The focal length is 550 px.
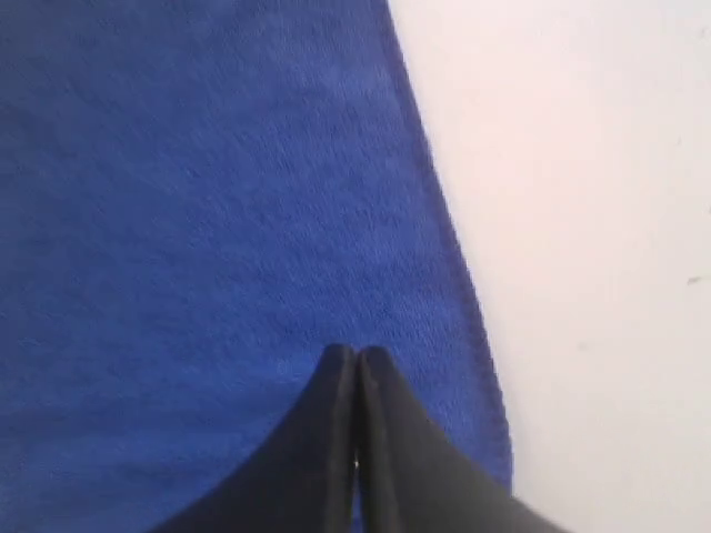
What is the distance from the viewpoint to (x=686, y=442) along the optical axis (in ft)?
0.588

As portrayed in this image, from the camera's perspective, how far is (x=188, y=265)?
18.3cm

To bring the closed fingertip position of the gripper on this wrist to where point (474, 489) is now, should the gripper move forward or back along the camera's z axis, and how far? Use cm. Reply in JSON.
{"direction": "back", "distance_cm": 5.2}

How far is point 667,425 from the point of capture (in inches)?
7.07

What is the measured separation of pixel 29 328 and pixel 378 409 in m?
0.147

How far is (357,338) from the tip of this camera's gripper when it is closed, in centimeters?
6.1

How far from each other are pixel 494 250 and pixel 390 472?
12.2 cm

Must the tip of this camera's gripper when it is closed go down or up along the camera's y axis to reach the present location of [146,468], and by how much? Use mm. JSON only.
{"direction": "down", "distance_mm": 42}

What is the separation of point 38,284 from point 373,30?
140 millimetres

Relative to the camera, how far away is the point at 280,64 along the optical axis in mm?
183

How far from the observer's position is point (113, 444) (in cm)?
18.2

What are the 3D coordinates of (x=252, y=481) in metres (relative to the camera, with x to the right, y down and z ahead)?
(-0.013, 0.030, 0.069)

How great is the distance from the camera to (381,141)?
0.182m

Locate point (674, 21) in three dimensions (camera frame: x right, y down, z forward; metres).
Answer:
(0.105, -0.073, 0.181)

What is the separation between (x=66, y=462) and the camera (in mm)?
183

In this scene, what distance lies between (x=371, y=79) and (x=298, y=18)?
3.1 centimetres

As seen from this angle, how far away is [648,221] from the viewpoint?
0.182 m

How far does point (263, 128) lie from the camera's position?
183 millimetres

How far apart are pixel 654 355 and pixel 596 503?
5.2 cm

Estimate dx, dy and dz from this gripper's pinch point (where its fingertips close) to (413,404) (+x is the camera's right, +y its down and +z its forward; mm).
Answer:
(10, -5, -29)

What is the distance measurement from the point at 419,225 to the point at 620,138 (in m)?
0.072

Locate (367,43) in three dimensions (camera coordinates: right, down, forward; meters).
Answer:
(0.004, -0.066, 0.182)
